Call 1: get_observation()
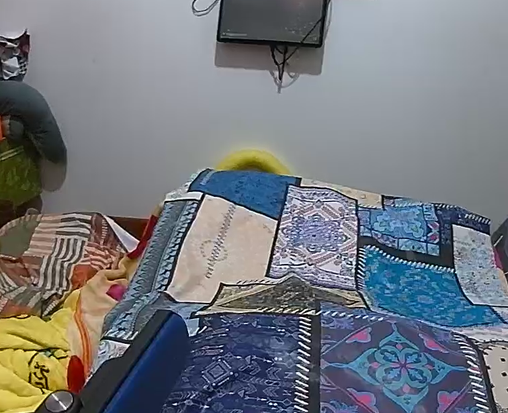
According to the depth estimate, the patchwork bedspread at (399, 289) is 0.74 meters from the camera.
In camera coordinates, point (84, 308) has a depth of 0.63 meters.
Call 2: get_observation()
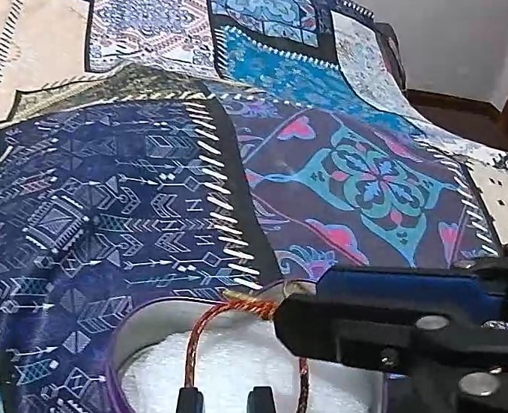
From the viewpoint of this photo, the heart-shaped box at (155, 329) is 0.16 meters away.
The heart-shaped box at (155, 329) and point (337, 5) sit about 0.77 meters from each other.
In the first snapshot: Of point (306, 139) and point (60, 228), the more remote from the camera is point (306, 139).
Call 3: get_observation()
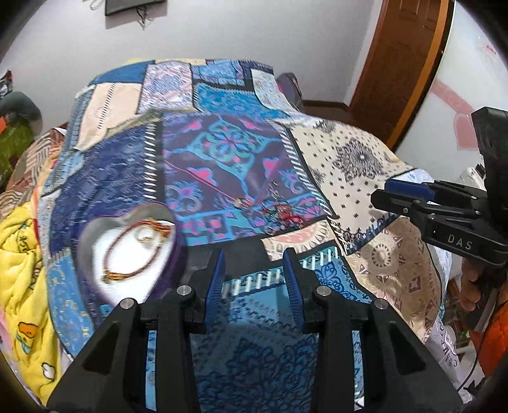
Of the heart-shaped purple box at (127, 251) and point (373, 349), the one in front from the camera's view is point (373, 349).
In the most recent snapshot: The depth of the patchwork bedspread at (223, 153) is 0.25 meters.
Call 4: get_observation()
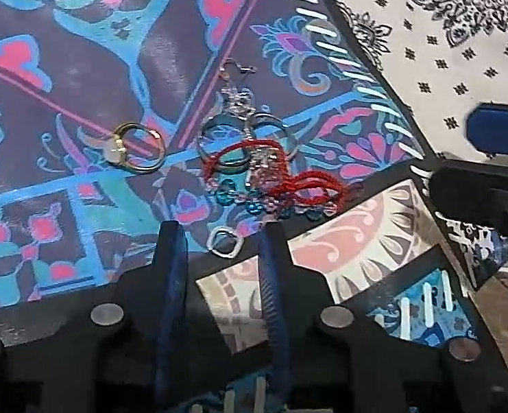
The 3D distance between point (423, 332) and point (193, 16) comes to 0.15 meters.
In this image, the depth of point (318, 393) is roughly 0.07 meters.
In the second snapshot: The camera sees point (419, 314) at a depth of 0.10 meters.
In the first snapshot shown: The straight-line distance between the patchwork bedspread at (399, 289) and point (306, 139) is 0.97 meters.
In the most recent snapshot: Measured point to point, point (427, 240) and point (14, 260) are 0.13 meters apart.
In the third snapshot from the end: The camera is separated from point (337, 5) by 0.78 meters.
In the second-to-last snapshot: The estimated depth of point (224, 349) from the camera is 0.11 meters.
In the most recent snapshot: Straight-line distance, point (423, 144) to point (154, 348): 0.14 meters.
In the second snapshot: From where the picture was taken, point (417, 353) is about 0.09 meters away.
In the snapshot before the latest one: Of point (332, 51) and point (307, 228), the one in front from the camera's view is point (307, 228).
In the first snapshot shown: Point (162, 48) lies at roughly 1.54 meters from the camera.
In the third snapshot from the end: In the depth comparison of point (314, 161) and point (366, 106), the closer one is point (314, 161).
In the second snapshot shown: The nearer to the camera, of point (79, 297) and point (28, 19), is point (79, 297).
